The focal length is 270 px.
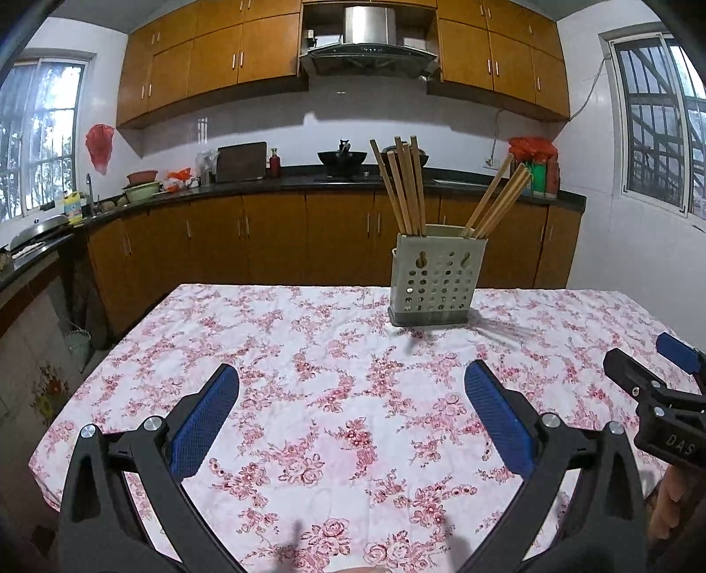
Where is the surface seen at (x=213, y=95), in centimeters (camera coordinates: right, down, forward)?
(-100.5, -137.9, 142.0)

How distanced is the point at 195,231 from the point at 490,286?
6.515 feet

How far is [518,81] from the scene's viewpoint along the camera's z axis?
1238 millimetres

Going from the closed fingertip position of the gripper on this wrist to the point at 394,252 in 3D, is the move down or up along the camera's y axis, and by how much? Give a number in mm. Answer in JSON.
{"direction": "up", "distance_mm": 85}

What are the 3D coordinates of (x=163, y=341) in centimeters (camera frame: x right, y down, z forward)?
(-29.6, 8.7, 34.6)

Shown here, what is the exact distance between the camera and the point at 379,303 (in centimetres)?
47.8

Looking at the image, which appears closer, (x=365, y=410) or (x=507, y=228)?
(x=365, y=410)

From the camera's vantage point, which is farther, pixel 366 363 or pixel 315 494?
pixel 366 363

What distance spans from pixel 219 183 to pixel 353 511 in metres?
2.20

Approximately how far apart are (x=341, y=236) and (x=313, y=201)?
0.26 m

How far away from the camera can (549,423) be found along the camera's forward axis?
60mm

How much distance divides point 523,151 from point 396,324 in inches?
81.62

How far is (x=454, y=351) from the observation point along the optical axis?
35.6 cm

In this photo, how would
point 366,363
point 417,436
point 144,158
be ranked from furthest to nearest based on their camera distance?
point 144,158 → point 366,363 → point 417,436

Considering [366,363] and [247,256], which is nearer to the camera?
[366,363]

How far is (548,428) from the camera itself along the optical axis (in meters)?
0.06

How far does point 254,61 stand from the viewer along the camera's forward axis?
4.058ft

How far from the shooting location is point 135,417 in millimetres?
210

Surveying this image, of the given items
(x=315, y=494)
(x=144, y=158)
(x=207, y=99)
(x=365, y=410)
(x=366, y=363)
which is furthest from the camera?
(x=144, y=158)

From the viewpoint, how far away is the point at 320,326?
0.41 meters

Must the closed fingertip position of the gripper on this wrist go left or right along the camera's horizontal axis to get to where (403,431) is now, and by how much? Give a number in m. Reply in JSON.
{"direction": "right", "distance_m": 0.051}

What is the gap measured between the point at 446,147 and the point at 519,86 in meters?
0.81

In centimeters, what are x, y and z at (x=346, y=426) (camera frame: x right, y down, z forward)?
(-0.6, 14.0, 24.6)

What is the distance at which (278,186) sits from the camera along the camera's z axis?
1.43 metres

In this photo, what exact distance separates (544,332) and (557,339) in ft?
0.10

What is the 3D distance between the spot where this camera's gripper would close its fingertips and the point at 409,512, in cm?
15.7

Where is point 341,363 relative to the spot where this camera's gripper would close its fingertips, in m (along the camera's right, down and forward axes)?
(-0.013, 0.063, 0.206)
